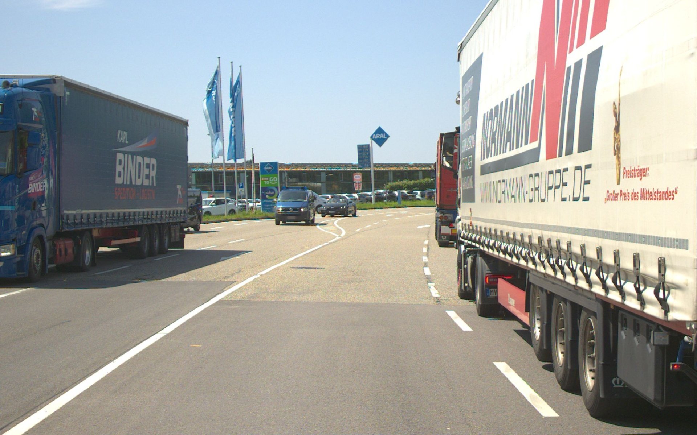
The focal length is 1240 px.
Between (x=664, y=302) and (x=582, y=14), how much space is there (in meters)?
3.09

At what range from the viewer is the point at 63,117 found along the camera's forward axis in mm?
24338

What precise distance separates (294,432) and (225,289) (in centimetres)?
1329

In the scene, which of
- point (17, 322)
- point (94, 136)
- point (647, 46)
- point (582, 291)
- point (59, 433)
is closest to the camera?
point (647, 46)

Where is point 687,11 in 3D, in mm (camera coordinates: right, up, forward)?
(1619, 951, 5907)

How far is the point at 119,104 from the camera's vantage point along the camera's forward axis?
93.6 feet

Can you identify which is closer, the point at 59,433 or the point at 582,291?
the point at 59,433

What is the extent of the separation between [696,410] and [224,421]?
3743 millimetres

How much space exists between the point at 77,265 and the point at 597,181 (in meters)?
20.5

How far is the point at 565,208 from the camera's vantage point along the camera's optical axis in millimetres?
9508

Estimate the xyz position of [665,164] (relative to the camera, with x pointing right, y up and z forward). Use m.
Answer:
(1.64, 0.25, 6.40)

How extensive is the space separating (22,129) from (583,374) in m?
15.2

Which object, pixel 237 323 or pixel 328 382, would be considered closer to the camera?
pixel 328 382

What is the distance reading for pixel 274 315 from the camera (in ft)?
56.4

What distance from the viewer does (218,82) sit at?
3062 inches

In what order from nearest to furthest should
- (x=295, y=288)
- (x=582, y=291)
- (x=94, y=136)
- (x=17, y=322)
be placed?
1. (x=582, y=291)
2. (x=17, y=322)
3. (x=295, y=288)
4. (x=94, y=136)

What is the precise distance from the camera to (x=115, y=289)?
21.3m

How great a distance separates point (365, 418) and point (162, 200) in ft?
81.3

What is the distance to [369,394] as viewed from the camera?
9998 mm

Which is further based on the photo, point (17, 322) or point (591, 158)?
point (17, 322)

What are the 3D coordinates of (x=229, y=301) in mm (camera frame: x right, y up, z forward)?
(-1799, -1354, 19193)

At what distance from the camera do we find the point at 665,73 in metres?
6.43

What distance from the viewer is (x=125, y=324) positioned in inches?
619
